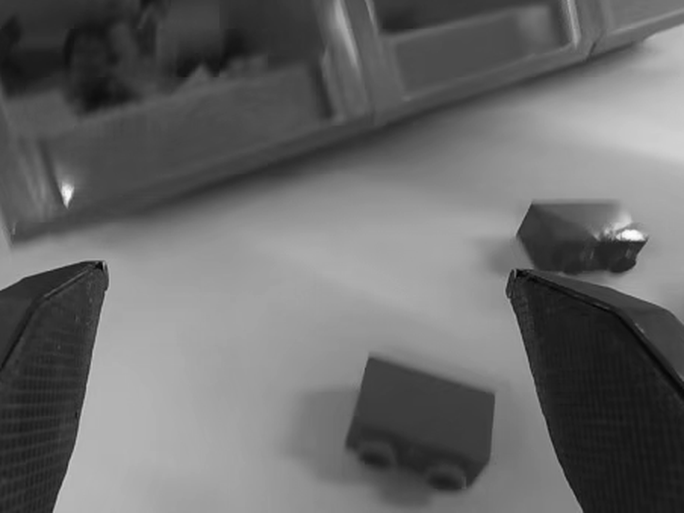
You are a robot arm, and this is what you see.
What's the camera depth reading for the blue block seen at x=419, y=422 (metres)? 0.135 m.
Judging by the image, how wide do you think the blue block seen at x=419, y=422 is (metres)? 0.031 m.
